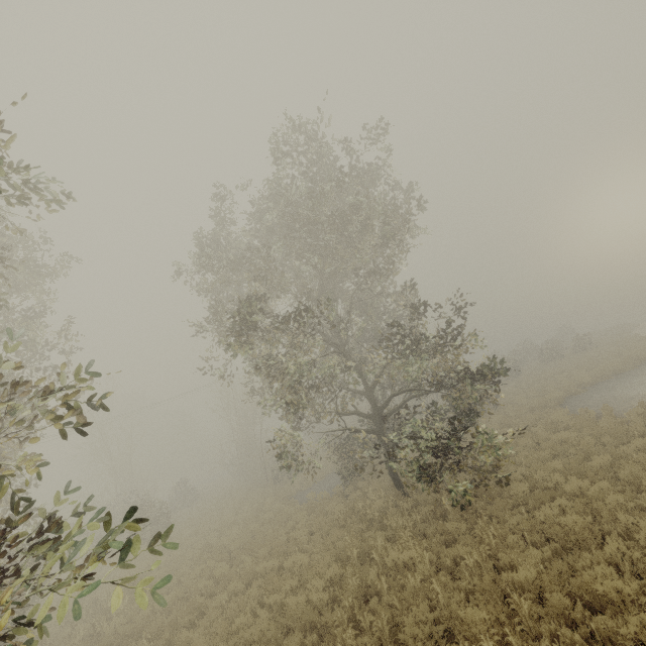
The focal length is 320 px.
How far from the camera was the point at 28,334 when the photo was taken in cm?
1210

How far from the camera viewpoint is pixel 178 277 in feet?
48.9

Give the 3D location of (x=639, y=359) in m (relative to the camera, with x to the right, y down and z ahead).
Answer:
(21.57, 2.51, 22.02)

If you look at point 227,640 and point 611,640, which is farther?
point 227,640

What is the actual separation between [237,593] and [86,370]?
11495 mm

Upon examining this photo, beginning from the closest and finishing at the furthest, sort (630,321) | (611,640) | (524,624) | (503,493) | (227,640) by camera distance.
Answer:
(611,640)
(524,624)
(227,640)
(503,493)
(630,321)

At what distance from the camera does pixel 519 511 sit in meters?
9.60

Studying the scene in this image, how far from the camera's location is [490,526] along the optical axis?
8.54 meters

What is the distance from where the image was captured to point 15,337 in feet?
12.4

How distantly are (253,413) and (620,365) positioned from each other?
2678 centimetres

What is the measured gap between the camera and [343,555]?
1034 centimetres

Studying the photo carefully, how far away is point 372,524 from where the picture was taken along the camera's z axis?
1253 cm

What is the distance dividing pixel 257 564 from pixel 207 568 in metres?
2.32

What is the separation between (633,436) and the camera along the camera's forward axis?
461 inches

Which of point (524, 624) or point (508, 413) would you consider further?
point (508, 413)

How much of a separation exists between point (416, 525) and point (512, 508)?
3.05 metres

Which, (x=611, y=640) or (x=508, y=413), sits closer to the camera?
(x=611, y=640)

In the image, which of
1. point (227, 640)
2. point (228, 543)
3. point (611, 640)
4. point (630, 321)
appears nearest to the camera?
point (611, 640)

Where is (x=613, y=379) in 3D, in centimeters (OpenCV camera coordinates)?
(1821, 351, 2027)

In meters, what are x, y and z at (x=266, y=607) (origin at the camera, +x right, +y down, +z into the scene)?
(-1.67, 8.49, 9.66)
